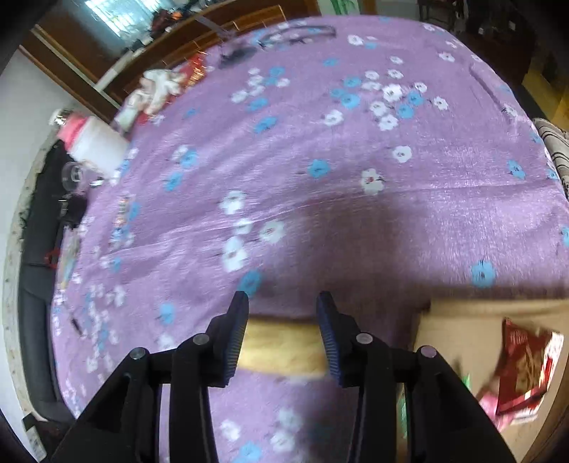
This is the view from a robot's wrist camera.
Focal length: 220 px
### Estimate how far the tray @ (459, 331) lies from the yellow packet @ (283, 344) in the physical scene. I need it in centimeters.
11.7 centimeters

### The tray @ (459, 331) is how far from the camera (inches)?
3.8 inches

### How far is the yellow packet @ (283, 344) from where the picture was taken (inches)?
5.0 inches

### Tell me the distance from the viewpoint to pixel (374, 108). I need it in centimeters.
16.8 centimeters

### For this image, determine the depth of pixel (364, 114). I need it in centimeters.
17.0 centimeters

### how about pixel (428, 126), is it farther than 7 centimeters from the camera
yes

